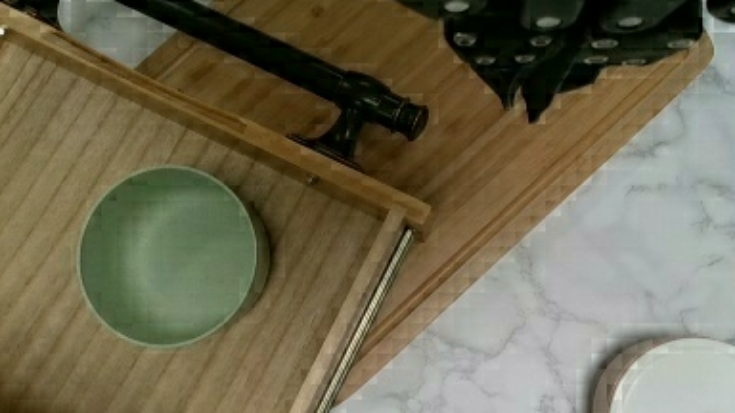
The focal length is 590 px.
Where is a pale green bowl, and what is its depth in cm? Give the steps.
Location: (169, 255)
Edge pixels: (121, 181), (219, 328)
Apparent size = sqrt((219 - 121)^2 + (328 - 181)^2) = 177 px
Real size ≈ 11.7 cm
Distance = focal length * real size / apparent size = 590 * 11.7 / 177 = 39.0 cm
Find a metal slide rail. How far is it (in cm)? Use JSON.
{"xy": [364, 331], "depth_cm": 37.2}
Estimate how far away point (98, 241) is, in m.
0.392
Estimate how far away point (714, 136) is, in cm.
45.0
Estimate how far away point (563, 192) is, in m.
0.433
